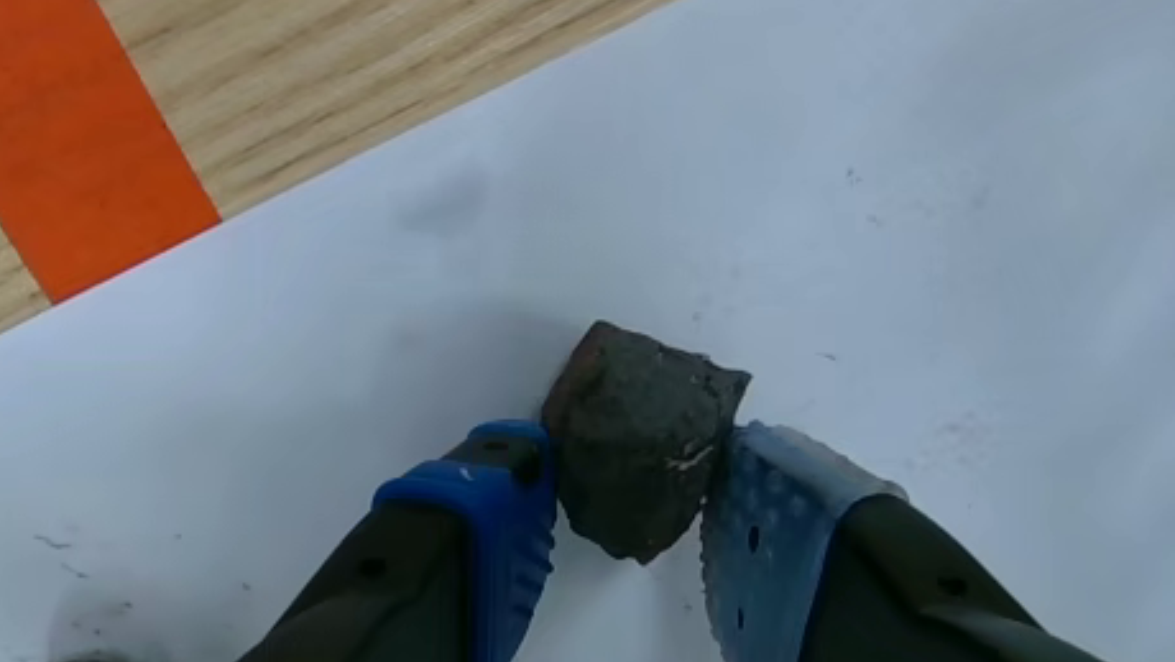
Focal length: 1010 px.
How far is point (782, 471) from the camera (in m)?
0.111
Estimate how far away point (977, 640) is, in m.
0.083
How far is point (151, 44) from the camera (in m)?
0.098
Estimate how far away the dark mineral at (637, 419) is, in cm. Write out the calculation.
True span ~ 2.6 cm
Endpoints: (594, 539), (663, 347)
Span in pixels = sqrt((663 - 594)**2 + (539 - 347)**2) = 204 px
Depth = focal length * true span / span in pixels = 1010 * 2.6 / 204 = 12.9 cm
